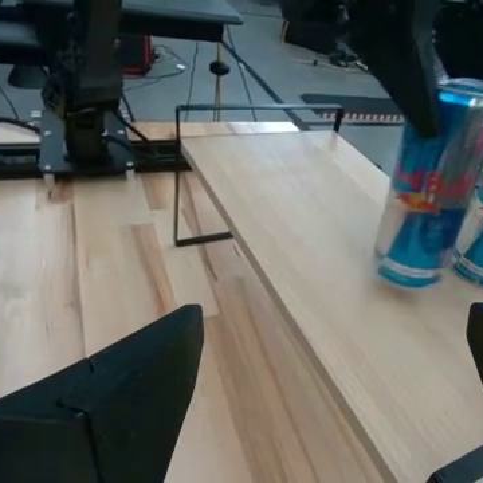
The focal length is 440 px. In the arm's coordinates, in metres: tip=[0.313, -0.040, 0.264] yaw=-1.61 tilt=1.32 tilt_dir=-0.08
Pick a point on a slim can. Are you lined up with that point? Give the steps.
Slim can: at (439, 165)
Where the gripper would land if lowered vertically: below the image
Error right in the image ≈ 0.076 m
Error up in the image ≈ 0.158 m
Image right, in the arm's axes = (cos(yaw), sin(yaw)) = (cos(-1.61), sin(-1.61)) = (-0.039, -0.999)
Image up, in the arm's axes = (-sin(yaw), cos(yaw)) = (0.999, -0.039)
Move = error right · image right + error up · image up = 0.076 · (-0.039, -0.999) + 0.158 · (0.999, -0.039) = (0.155, -0.082) m
Target = tip + move = (0.313, -0.040) + (0.155, -0.082) = (0.468, -0.122) m
Length of the move = √(0.155² + (-0.082)²) = 0.175 m
Lined up (within 0.02 m)? 0.175 ≥ 0.02, so no
